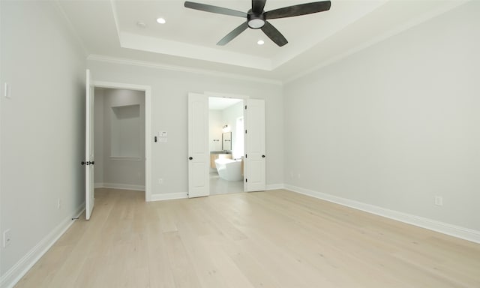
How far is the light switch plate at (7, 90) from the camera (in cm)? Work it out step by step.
Endpoints: (7, 82), (7, 98)
True size: about 12.0 cm
Size in the image = 98 - 82 = 16 px
Focal length: about 220 px
Depth = focal length * true size / size in the image = 220 * 12.0 / 16 = 165.0 cm
